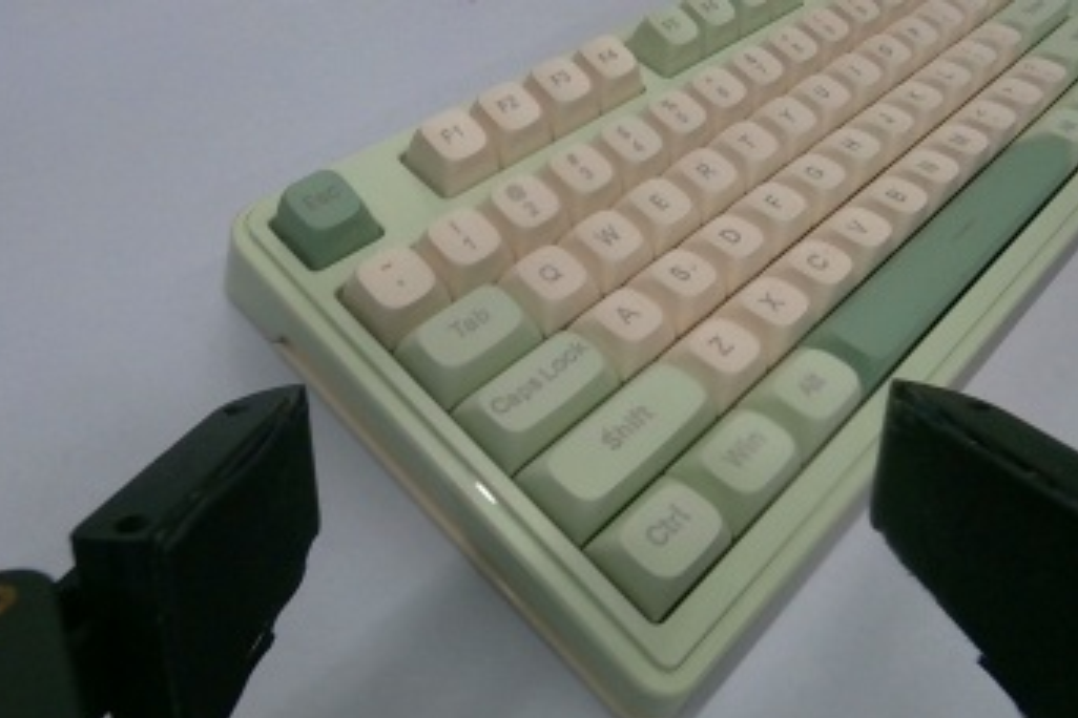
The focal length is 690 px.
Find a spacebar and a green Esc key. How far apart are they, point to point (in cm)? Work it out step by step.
Spacebar: pixel (884, 319), depth: about 15.5 cm
Green Esc key: pixel (326, 228), depth: about 15.0 cm
Difference in the image plane: about 12.7 cm
Depth difference = 15.5 - 15.0 = 0.5 cm
Total distance = sqrt(difference in the image plane^2 + depth difference^2) = sqrt(12.7^2 + 0.5^2) = 12.7 cm
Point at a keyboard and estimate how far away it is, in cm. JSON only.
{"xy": [603, 291], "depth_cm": 15.8}
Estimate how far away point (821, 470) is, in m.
0.136
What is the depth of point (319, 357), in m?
0.152
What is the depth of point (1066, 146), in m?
0.197
